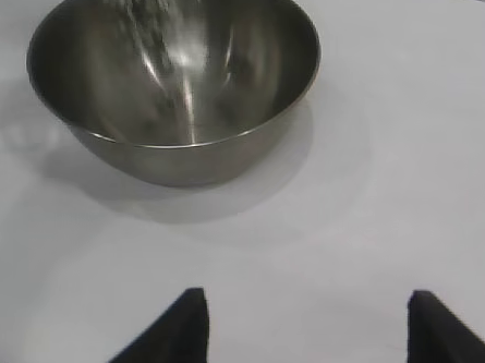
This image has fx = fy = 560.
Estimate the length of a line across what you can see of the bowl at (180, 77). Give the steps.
Real span ≈ 20.6 cm
Edge pixels: (61, 4), (286, 129)
Span in pixels = √((286 - 61)² + (129 - 4)²) = 257 px
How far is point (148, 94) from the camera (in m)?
0.492
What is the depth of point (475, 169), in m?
0.474
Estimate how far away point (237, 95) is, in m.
0.500
